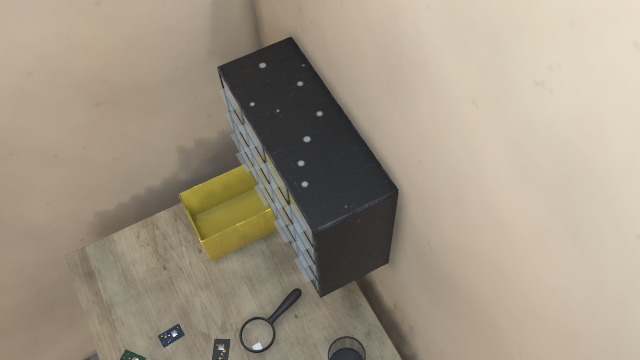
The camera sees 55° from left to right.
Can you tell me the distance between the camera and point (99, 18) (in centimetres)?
119.2

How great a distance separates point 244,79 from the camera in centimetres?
113.8

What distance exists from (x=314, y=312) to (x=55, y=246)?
2.511 ft

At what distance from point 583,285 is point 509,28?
0.270m

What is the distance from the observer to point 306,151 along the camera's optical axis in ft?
3.441

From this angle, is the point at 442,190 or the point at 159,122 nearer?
the point at 442,190

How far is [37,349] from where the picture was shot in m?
2.081

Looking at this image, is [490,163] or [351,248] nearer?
[490,163]

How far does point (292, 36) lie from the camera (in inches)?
46.79

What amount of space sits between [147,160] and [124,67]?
337 millimetres

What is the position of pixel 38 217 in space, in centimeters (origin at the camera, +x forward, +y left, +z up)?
(155.9, 72.0, -9.6)

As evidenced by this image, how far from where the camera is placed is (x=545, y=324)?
72.9 centimetres

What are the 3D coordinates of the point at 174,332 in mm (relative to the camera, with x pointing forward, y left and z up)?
(1443, 344, -361)

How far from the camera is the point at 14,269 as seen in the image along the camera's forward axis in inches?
66.04

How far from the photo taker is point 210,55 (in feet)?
4.629

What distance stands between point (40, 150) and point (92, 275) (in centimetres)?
34.6

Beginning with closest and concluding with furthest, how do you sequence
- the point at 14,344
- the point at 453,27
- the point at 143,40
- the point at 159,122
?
the point at 453,27, the point at 143,40, the point at 159,122, the point at 14,344

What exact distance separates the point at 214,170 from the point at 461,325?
97.1cm

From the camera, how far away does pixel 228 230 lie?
144.7 centimetres

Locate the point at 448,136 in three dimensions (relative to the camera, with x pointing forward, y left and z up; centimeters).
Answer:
(75.0, -15.8, 5.4)

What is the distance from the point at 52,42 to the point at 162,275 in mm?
622

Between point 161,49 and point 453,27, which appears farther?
point 161,49

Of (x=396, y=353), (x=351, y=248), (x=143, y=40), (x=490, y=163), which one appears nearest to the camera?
(x=490, y=163)
